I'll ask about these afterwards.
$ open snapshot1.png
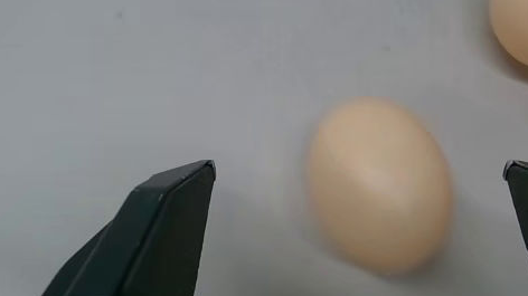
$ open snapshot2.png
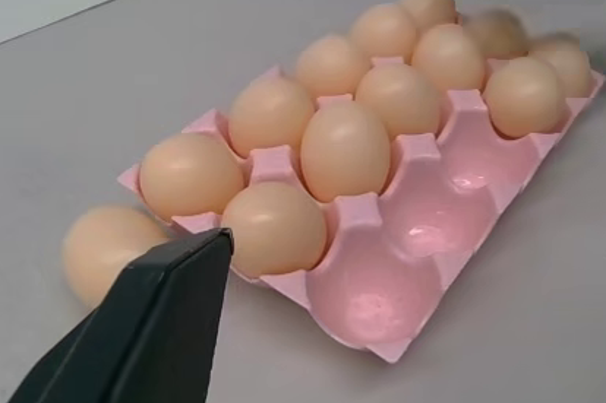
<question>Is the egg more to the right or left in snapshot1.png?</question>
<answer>right</answer>
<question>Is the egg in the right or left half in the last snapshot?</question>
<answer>left</answer>
